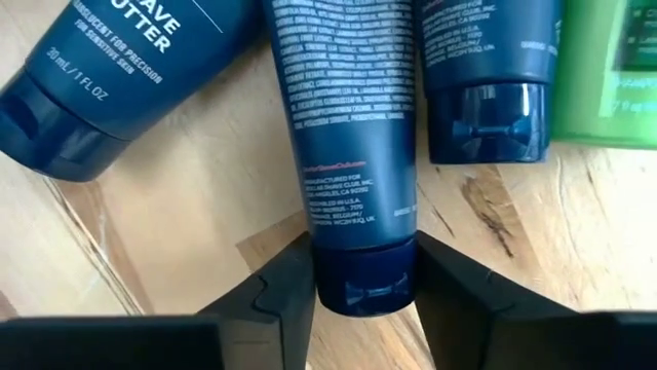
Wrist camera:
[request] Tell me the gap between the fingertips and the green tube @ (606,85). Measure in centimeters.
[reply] 7.3 cm
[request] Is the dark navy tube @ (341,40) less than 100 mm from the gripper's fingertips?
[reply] yes
